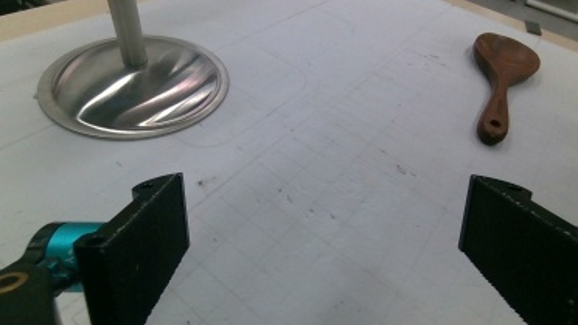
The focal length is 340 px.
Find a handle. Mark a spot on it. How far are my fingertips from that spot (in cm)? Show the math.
Where the fingertips would meet: pixel (321, 193), depth ≈ 11.2 cm
Handle: pixel (494, 120), depth ≈ 29.1 cm
Ahead = object depth − fingertip depth = 29.1 − 11.2 = 17.9 cm
Right of the fingertips ≈ 16.8 cm
Down from the fingertips ≈ -5.2 cm
Straight-line distance = √(ahead² + right² + down²) = √(17.9² + 16.8² + (-5.2)²) = 25.1 cm
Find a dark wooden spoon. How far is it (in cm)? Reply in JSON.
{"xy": [508, 61], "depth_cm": 36.8}
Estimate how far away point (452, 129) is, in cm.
29.6
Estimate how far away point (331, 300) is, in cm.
18.1
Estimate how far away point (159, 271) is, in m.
0.079
